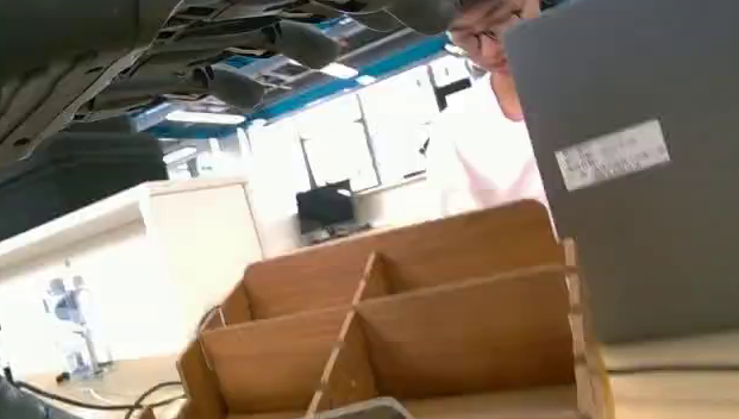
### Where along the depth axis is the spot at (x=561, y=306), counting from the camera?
The camera is 24.9 cm from the spot at (x=561, y=306).

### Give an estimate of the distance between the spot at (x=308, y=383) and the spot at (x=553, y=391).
Approximately 13.2 cm.

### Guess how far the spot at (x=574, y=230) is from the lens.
It's 41.9 cm away.

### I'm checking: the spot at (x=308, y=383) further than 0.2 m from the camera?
Yes

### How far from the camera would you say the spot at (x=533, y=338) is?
25.6 cm from the camera.

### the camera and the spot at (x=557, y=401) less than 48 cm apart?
Yes

